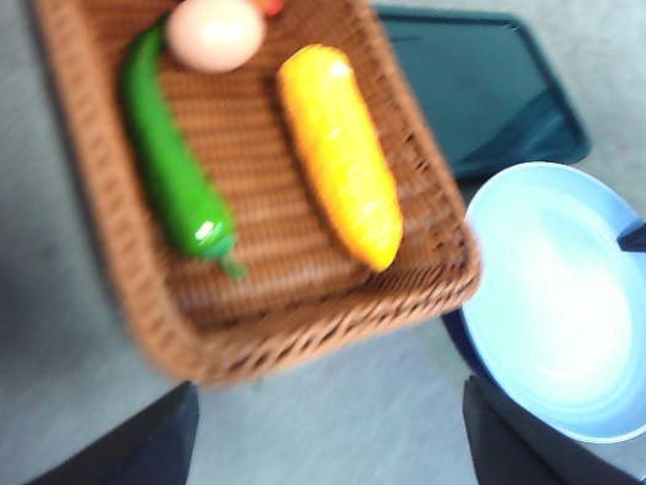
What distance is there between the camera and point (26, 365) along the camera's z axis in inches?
10.14

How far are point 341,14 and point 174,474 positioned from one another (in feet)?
1.115

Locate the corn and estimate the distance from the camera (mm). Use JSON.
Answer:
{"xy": [338, 153], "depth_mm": 319}

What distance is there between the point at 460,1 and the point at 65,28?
0.404 m

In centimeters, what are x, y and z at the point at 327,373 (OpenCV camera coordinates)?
(0.3, 7.6, 31.9)

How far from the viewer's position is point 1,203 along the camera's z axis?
0.285 meters

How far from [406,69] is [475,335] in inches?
8.99

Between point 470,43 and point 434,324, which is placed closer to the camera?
point 434,324

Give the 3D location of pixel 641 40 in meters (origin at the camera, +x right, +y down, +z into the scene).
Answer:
(0.395, -0.250, 0.692)

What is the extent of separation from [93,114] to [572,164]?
420mm

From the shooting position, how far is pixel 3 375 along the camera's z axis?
25.2cm

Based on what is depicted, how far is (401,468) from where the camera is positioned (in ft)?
1.028

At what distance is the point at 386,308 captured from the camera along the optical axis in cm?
26.8

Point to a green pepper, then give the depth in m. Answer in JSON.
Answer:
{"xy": [171, 164], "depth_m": 0.285}

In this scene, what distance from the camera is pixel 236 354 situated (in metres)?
0.232

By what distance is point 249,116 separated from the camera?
0.362 metres

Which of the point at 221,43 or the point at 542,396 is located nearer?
the point at 221,43

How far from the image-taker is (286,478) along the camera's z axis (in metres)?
0.284

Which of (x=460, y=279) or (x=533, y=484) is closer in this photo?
(x=533, y=484)
